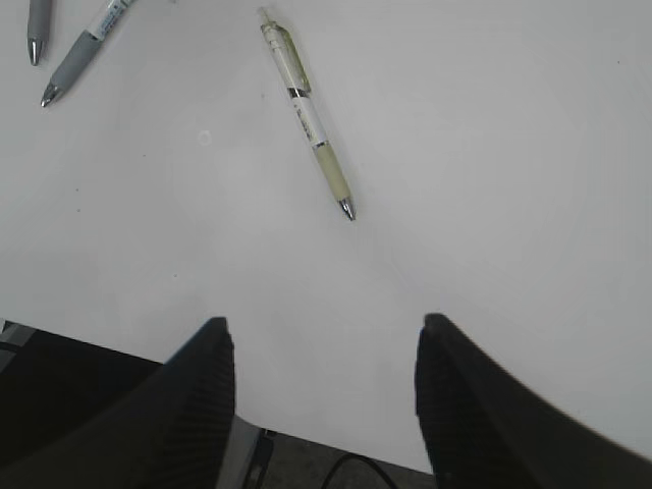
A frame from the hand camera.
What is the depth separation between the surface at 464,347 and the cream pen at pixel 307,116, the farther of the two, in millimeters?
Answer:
227 millimeters
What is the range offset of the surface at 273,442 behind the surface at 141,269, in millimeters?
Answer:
758 millimeters
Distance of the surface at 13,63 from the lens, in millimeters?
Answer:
328 millimeters
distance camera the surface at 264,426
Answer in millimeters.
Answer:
348 millimeters
